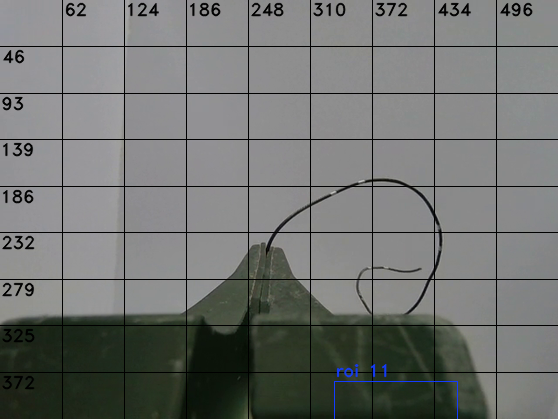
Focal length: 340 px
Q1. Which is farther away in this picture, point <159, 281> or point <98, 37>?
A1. Point <159, 281>.

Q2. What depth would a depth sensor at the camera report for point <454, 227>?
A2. Roughly 76.4 centimetres.

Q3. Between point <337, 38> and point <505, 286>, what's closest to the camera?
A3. Point <337, 38>.

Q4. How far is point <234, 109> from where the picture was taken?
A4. Roughly 67.3 centimetres.

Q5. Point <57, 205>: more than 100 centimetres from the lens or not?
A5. No.

